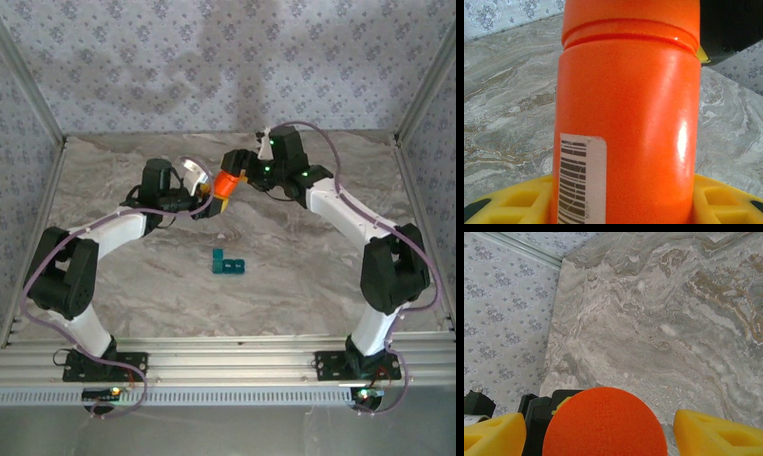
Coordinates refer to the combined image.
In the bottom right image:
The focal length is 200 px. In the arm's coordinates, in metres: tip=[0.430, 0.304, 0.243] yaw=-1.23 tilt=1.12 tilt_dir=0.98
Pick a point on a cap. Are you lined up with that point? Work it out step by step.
Cap: at (605, 427)
Spot straight below the gripper: (599, 421)
Gap right in the image: about 0.009 m
Gap up in the image: about -0.002 m
Image right, in the arm's axes = (cos(yaw), sin(yaw)) = (cos(-1.23), sin(-1.23)) = (0.334, -0.942)
Image up, in the arm's axes = (-sin(yaw), cos(yaw)) = (0.942, 0.334)
Move = gap right * image right + gap up * image up = 0.009 * (0.334, -0.942) + (-0.002) * (0.942, 0.334) = (0.001, -0.009) m
New position = tip + move = (0.430, 0.304) + (0.001, -0.009) = (0.431, 0.295) m
Length of the move = sqrt(0.001^2 + (-0.009)^2) = 0.009 m
Lined up (within 0.02 m)? 0.009 < 0.02, so yes
